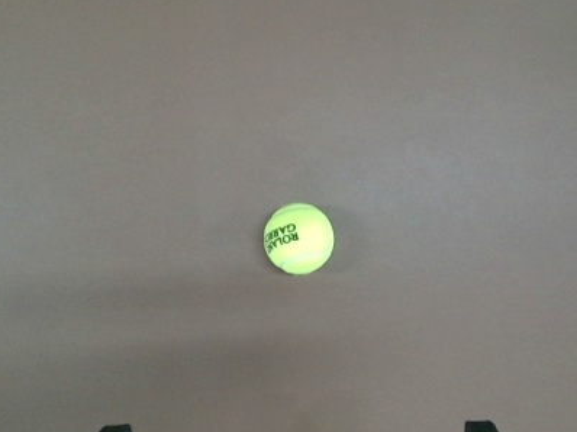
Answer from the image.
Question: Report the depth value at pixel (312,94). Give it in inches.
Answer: 22.7

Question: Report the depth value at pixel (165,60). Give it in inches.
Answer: 23.2

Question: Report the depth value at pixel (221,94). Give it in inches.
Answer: 23.0

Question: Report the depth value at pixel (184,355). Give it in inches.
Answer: 22.8

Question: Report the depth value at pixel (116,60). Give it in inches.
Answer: 23.3

